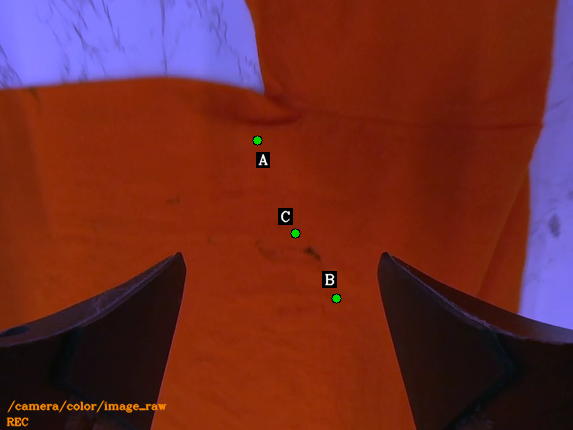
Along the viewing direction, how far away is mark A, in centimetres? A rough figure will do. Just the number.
22
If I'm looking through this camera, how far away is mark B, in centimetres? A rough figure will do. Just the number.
24
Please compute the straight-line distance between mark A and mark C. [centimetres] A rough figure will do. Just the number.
7
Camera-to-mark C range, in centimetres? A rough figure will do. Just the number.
23
